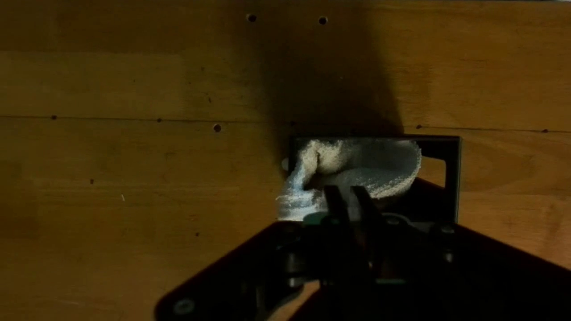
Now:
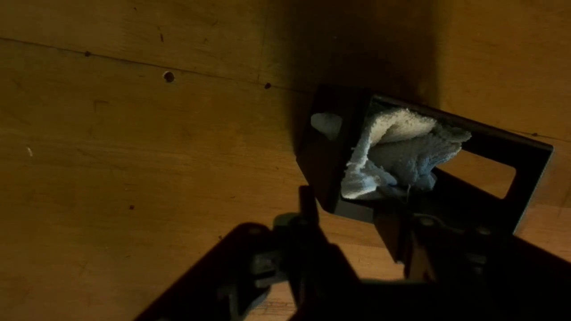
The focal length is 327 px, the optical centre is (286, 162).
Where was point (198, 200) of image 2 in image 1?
[248, 223]
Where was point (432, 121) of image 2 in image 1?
moved
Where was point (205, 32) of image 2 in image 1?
[240, 91]
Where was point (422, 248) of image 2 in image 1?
on the gripper
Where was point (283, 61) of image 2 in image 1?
[302, 103]
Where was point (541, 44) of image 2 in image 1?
[526, 52]
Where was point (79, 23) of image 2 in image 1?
[152, 99]
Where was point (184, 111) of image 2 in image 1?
[231, 152]
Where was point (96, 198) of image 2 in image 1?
[170, 229]
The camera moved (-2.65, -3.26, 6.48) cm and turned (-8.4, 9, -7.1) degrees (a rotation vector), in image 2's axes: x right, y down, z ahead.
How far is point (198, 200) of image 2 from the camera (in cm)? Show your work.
Match in image 1: (248, 223)
Lens distortion: small
Corrected for the turn = (248, 223) rotated by (8.4, -9, 7.1) degrees = (191, 167)
Parallax in y = 167 - 200 = -33 px
Pixels from centre = 167 - 162 = 5 px
Depth = (focal length * move down - pixels from centre * move ahead) / parallax = (327 * (-3.26) - 5 * 6.48) / (-33) = (-1066.02 - 32.4) / (-33) = -1098.42 / (-33) = 33.3 cm
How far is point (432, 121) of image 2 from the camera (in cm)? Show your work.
Match in image 1: it moved, so can't triangulate
Depth by eye ~ 22.8 cm
